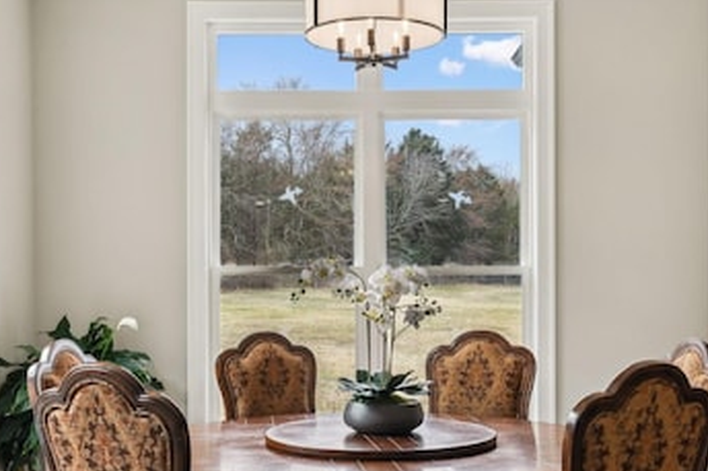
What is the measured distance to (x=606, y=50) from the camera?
4721 millimetres

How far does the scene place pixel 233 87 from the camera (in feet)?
15.7

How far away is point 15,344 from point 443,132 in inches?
92.1

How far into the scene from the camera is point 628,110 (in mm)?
4699

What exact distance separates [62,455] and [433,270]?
289 cm

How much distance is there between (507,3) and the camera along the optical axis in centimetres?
474

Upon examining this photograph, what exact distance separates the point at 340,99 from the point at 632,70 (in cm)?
147

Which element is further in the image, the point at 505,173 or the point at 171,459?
the point at 505,173

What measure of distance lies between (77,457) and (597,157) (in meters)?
3.33

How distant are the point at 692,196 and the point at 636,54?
2.50 ft

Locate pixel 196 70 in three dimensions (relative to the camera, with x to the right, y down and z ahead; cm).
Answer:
(-79, -82, 471)

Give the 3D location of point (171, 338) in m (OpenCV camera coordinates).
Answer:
(-0.91, 0.52, 4.61)

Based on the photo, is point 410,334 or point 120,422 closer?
point 120,422

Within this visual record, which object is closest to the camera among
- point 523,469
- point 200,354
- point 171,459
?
point 171,459

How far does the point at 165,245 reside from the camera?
465 cm

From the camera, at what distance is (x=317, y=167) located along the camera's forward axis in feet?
15.7

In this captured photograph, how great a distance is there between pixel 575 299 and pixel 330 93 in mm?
1618

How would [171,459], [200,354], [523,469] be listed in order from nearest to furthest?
[171,459]
[523,469]
[200,354]

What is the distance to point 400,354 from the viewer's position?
4.72 meters

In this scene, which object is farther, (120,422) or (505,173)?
(505,173)

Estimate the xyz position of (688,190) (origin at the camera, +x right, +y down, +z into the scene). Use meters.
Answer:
(1.68, -0.22, 4.67)

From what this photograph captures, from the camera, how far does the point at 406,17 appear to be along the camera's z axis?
2814mm

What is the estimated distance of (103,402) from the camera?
200 cm
